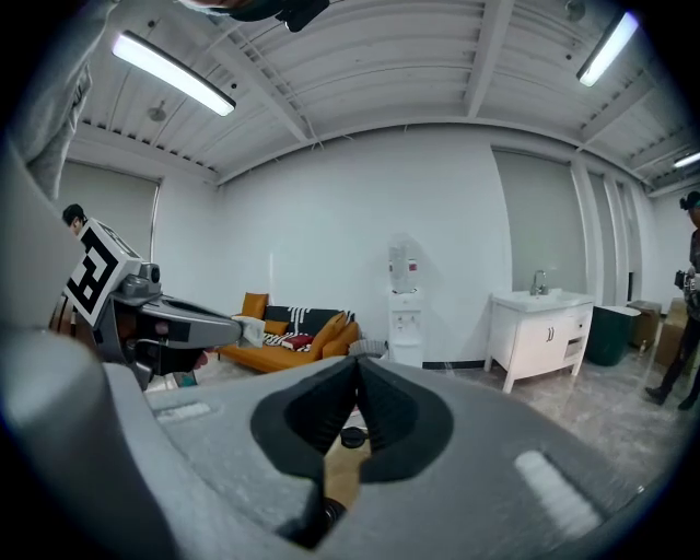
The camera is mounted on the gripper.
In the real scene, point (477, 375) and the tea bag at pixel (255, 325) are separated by 206 cm, point to point.
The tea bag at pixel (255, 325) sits 18 cm from the camera.
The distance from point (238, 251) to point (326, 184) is 171 cm.
